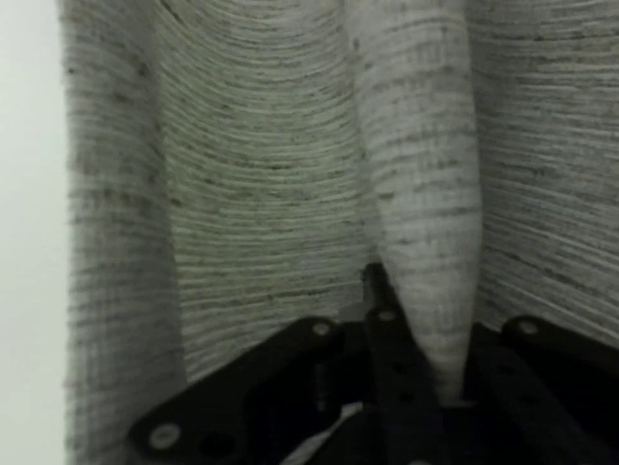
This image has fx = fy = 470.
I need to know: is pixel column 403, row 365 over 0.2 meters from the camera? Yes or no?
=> no
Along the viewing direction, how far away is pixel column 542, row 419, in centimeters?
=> 8.2 centimeters, roughly.
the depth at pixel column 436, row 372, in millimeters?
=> Roughly 110 millimeters.
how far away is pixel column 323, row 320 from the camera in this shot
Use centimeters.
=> 12.1 centimeters, roughly.
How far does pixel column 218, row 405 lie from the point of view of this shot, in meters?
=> I'd say 0.092 meters.
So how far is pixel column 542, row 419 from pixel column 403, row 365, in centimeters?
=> About 2.7 centimeters apart.
